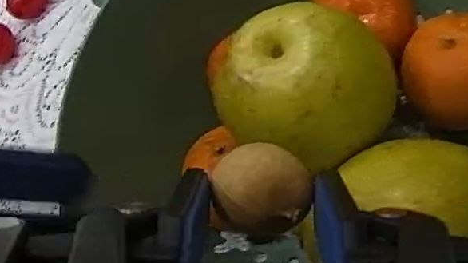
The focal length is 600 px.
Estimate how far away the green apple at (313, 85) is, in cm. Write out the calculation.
Real span ~ 6.0 cm
Edge pixels: (229, 51), (390, 118)
Apparent span = sqrt((390 - 229)**2 + (118 - 51)**2) = 174 px
Depth = focal length * real span / apparent span = 600 * 6.0 / 174 = 20.7 cm
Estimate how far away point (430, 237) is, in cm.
8.9
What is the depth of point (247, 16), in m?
0.28
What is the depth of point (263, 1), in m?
0.28
